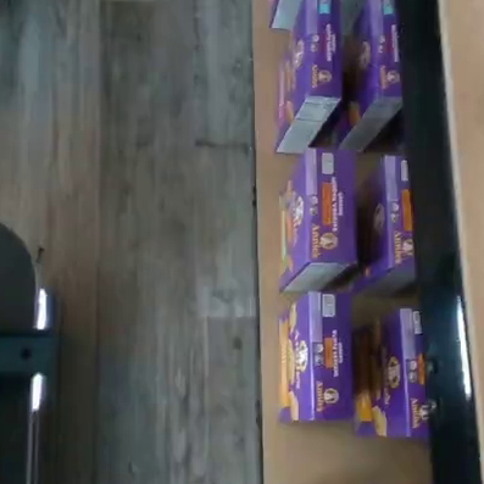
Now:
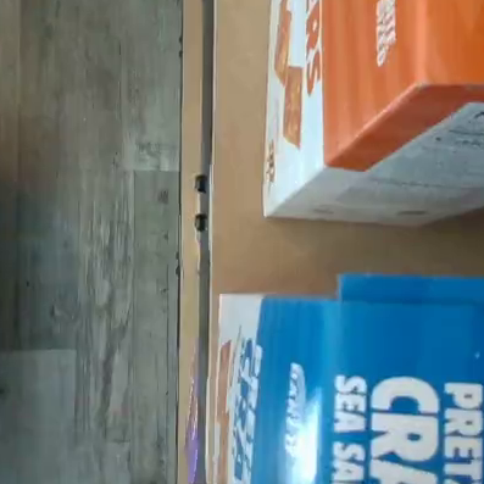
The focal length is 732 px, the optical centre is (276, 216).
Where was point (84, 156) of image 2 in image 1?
[160, 306]
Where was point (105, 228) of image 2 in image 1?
[181, 378]
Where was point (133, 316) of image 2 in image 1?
[211, 470]
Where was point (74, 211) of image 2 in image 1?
[151, 362]
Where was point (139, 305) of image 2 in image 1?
[217, 458]
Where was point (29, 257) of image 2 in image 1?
[107, 412]
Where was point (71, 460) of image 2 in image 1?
out of view
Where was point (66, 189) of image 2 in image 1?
[143, 340]
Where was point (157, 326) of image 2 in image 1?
[236, 480]
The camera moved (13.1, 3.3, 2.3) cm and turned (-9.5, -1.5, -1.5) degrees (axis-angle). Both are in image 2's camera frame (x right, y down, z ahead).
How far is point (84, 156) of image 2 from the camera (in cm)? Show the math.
In image 1: (160, 306)
Lens distortion: small
Without the rotation = (160, 306) rotated by (9.5, 1.5, 1.5) degrees = (180, 181)
Parallax in x = 180 - 84 = 96 px
Pixels from centre = 180 - 276 = -96 px
Depth = (focal length × move right - pixels from centre × move ahead) / parallax = (732 × 13.1 - (-96) × 2.3) / 96 = (9589.2 - (-220.8)) / 96 = 9810 / 96 = 102.2 cm
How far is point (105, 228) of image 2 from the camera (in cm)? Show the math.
In image 1: (181, 378)
Lens distortion: small
Without the rotation = (181, 378) rotated by (9.5, 1.5, 1.5) degrees = (200, 252)
Parallax in x = 200 - 105 = 95 px
Pixels from centre = 200 - 276 = -76 px
Depth = (focal length × move right - pixels from centre × move ahead) / parallax = (732 × 13.1 - (-76) × 2.3) / 95 = (9589.2 - (-174.8)) / 95 = 9764 / 95 = 102.8 cm
